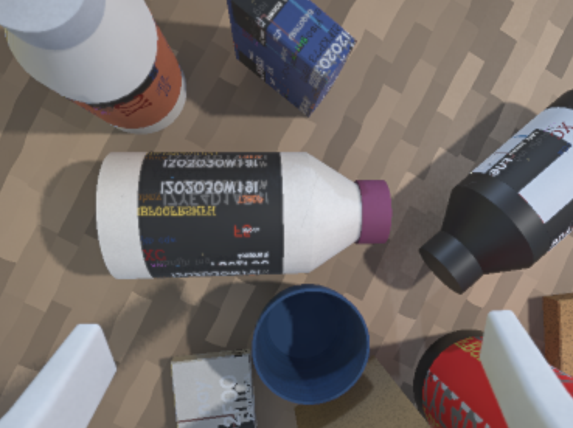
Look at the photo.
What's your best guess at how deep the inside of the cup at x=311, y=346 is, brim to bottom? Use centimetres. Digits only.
4.2
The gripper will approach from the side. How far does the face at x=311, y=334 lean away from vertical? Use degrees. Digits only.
90
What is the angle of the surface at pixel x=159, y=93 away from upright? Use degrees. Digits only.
0
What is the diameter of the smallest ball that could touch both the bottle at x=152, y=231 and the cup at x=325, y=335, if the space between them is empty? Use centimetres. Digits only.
0.5
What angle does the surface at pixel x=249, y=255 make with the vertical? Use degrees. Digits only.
52
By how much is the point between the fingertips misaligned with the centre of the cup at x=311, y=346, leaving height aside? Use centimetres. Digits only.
2.8
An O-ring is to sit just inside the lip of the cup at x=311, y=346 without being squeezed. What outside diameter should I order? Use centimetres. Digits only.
4.9
